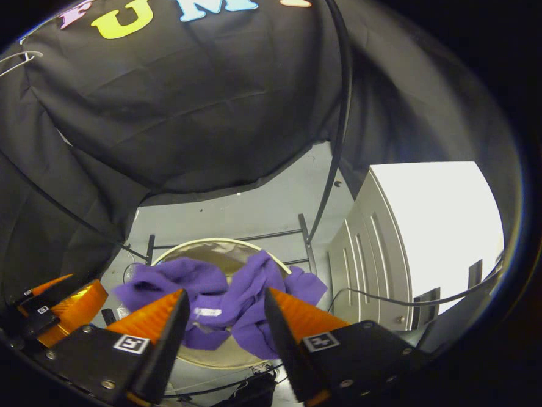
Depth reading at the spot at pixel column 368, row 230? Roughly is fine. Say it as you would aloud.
Four hundred forty-seven millimetres.
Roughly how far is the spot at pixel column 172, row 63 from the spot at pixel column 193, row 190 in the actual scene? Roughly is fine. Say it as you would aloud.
Eight hundred seventeen millimetres.
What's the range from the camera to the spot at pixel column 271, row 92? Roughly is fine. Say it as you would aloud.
Seven hundred eighty millimetres.
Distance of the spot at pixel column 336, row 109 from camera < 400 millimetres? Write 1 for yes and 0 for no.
0
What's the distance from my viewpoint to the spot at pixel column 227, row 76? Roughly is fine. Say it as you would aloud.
Six hundred seventy-five millimetres.
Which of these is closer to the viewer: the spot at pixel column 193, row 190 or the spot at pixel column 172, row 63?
The spot at pixel column 172, row 63.
